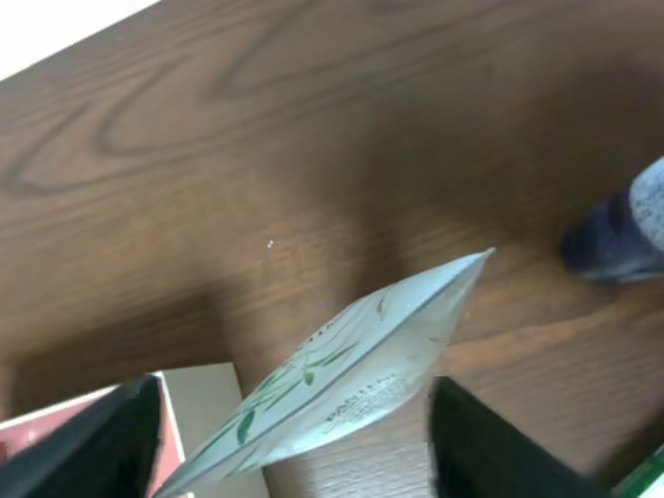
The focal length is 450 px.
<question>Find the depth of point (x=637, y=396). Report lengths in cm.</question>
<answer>Around 25.3 cm</answer>
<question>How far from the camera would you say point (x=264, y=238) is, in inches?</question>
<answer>Around 12.0 in</answer>
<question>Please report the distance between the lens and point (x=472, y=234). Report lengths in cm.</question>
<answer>Around 28.3 cm</answer>
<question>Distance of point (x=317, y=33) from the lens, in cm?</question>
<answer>Around 33.0 cm</answer>
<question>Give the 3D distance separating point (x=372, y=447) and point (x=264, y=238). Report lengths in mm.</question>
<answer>Around 147 mm</answer>
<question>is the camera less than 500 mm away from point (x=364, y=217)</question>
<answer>Yep</answer>
